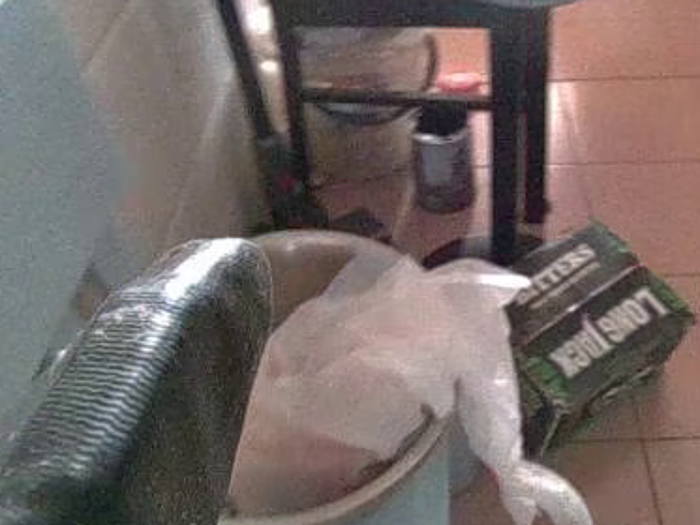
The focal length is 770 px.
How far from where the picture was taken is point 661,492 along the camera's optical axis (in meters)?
0.82

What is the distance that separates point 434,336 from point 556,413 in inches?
12.79

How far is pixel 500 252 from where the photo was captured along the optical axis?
92.8 cm

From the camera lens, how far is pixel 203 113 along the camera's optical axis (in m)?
0.90

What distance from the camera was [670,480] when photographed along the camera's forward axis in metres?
0.83

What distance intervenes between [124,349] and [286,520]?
492 millimetres

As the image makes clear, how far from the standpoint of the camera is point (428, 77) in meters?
1.10

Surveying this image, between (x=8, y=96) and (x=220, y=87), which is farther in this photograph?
(x=220, y=87)

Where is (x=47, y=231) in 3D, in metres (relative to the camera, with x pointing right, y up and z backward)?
(-0.210, 0.022, -0.563)

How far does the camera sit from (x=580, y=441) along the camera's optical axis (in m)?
0.87

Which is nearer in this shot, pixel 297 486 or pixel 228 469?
pixel 228 469

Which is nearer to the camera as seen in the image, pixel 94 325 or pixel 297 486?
pixel 94 325

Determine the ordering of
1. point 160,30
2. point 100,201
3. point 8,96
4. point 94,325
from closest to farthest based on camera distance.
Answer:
point 94,325, point 8,96, point 100,201, point 160,30

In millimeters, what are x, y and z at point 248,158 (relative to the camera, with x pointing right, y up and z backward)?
(-131, 137, -1019)

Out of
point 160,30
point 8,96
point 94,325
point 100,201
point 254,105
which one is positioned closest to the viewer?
point 94,325

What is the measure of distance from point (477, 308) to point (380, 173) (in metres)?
0.63

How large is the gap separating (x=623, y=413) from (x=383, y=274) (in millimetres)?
449

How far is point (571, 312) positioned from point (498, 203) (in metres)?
0.15

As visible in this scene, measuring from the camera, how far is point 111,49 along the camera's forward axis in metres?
0.73

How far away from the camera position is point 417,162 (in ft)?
3.64

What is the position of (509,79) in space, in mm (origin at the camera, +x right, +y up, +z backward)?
(165, 190, -771)

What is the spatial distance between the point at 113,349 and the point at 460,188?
1.07 meters

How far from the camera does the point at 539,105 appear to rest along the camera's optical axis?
961 millimetres
